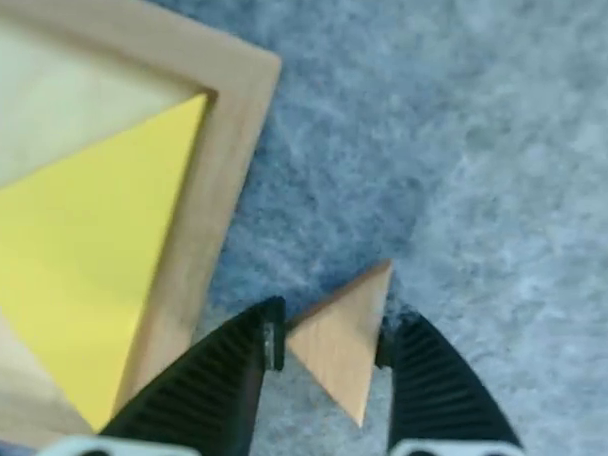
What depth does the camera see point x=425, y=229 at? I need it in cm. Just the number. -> 10.7
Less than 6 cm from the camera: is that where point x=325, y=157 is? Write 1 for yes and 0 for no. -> 0
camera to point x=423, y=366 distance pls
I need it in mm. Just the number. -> 96
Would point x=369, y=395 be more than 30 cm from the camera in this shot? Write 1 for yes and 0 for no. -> 0
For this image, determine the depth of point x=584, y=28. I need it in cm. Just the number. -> 8.8
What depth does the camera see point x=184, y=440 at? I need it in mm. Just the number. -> 79
